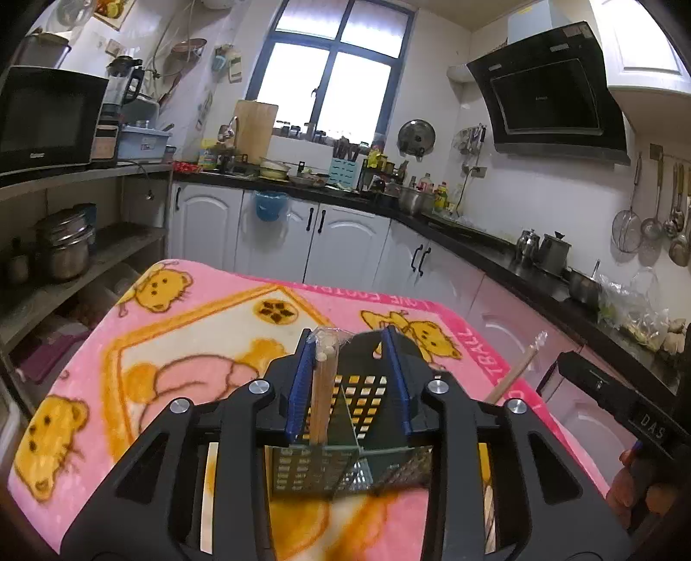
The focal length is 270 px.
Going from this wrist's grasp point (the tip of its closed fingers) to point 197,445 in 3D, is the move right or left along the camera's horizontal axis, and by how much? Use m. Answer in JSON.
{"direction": "left", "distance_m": 0.044}

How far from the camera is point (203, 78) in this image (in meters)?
1.194

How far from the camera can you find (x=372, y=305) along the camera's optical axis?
639 millimetres

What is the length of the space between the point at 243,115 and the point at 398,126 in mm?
1149

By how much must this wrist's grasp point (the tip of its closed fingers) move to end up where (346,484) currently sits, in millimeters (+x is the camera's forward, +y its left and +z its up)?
(53, -1, -153)

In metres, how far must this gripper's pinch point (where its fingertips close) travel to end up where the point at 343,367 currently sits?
0.094

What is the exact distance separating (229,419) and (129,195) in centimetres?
166.5

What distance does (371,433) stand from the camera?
24.5cm

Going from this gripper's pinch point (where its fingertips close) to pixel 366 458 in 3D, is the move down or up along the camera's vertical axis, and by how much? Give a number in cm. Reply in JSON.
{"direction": "down", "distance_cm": 10.2}

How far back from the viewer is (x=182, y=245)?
1.299 meters

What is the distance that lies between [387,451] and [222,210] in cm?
138.8

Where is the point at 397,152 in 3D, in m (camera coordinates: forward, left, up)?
(1.845, -0.393, 0.926)

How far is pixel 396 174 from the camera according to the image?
1821 mm

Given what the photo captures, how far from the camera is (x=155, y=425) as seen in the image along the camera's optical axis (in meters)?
0.054

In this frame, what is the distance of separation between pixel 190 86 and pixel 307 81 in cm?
89.3

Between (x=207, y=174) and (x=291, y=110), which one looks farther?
(x=291, y=110)

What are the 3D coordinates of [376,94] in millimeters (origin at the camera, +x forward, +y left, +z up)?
(1755, -247, 1433)

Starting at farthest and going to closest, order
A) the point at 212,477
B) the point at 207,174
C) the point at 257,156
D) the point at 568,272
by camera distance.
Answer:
the point at 257,156 > the point at 207,174 > the point at 568,272 > the point at 212,477

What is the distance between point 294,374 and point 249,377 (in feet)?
0.923

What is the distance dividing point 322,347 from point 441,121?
7.302 feet

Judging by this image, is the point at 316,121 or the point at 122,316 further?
the point at 316,121

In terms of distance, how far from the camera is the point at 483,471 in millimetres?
235

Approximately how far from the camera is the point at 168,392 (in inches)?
9.87

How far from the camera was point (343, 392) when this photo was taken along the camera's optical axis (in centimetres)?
21.4

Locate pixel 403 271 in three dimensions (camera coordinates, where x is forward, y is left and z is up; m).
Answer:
(1.256, -0.277, 0.017)

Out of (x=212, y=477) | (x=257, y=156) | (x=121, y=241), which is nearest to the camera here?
(x=212, y=477)

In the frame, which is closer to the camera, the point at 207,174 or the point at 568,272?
the point at 568,272
